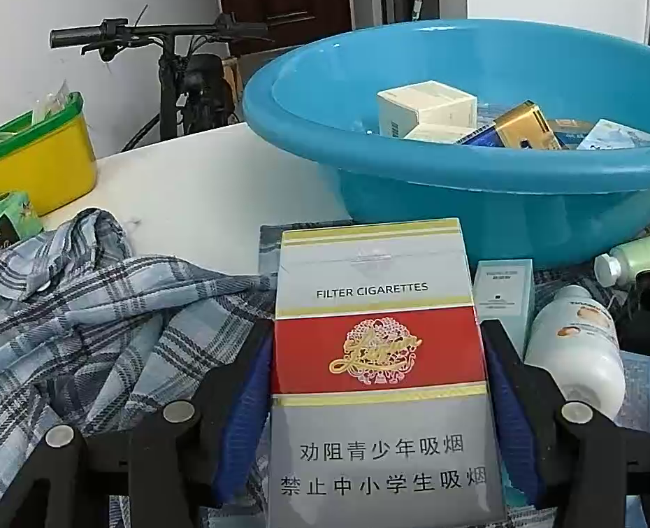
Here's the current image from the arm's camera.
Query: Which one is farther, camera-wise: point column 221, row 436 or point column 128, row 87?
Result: point column 128, row 87
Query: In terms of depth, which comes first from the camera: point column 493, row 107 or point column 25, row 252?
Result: point column 25, row 252
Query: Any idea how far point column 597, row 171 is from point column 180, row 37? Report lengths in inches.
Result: roughly 33.5 inches
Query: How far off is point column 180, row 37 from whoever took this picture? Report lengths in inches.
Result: roughly 29.5 inches
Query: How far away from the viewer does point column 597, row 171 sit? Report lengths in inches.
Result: roughly 4.8 inches
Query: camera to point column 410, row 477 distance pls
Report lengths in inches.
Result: roughly 3.6 inches
